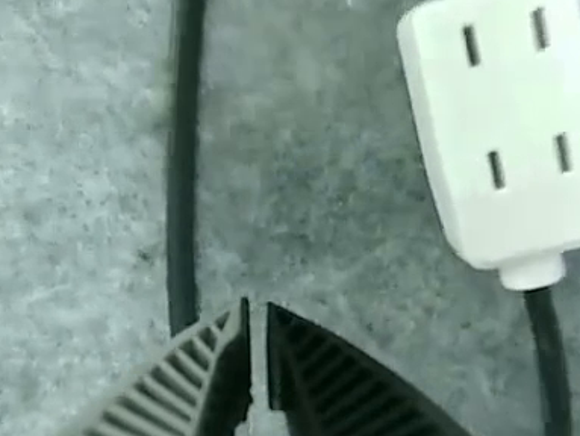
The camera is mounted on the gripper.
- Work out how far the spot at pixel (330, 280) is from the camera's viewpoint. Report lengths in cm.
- 14.2 cm
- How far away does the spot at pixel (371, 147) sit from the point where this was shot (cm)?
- 13.8 cm
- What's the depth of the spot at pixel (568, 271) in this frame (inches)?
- 5.5 in
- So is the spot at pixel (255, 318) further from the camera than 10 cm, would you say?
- yes
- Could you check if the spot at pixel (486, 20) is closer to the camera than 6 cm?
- no
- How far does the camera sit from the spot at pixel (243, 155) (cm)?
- 13.9 cm
